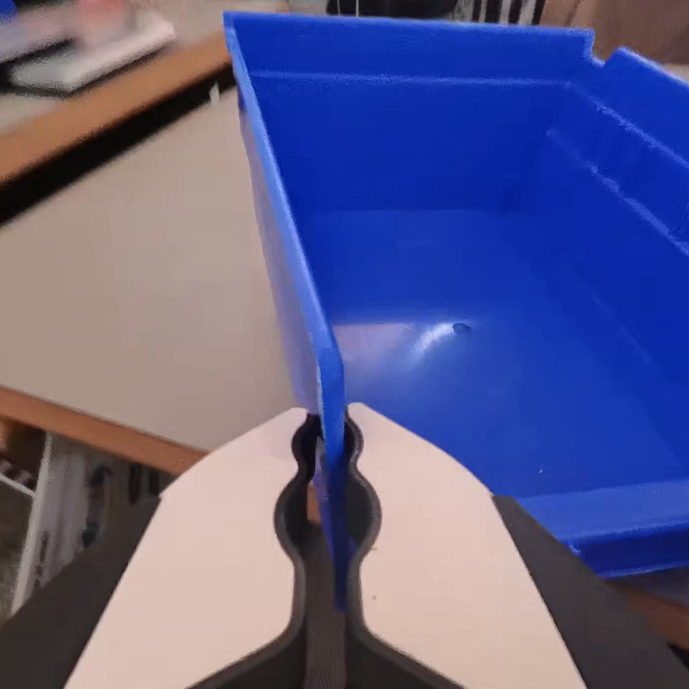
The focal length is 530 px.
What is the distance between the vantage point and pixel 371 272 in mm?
317

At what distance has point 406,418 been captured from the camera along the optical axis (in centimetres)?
22.8

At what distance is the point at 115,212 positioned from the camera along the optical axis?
1.541 ft

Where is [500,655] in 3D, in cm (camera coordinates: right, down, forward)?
(2.0, 4.0, 6.1)

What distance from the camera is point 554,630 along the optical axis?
6.5 centimetres

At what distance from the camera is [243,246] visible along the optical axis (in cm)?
41.9

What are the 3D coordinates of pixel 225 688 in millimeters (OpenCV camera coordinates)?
(-15, 42, 57)

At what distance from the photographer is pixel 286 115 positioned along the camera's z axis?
1.078 feet

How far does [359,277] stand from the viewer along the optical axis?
312 mm

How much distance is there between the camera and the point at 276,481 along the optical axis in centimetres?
9.5

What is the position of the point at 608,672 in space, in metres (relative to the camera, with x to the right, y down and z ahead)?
(0.033, 0.041, 0.059)

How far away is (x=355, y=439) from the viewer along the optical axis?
0.110 meters
